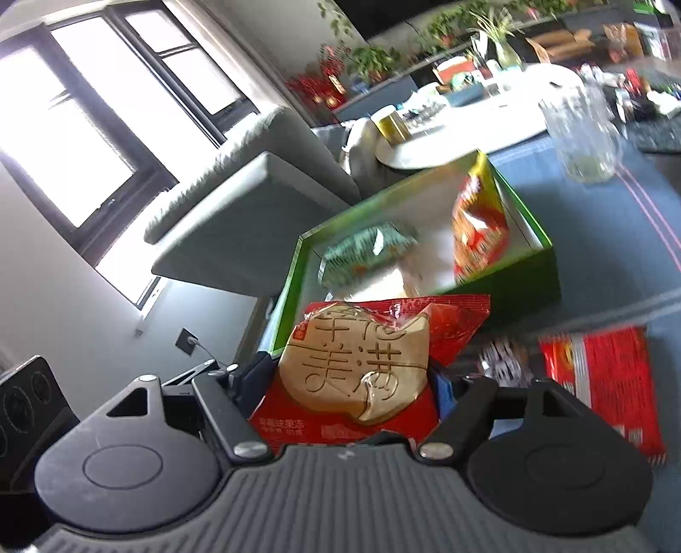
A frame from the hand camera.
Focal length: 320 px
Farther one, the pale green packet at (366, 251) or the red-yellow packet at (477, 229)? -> pale green packet
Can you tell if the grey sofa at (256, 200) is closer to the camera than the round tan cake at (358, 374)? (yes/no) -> no
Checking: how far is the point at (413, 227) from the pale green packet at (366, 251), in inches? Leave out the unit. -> 3.6
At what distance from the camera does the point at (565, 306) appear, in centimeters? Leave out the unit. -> 21.9
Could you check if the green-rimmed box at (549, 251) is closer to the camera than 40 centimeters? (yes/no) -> yes
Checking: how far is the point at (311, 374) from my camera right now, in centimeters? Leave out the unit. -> 12.5
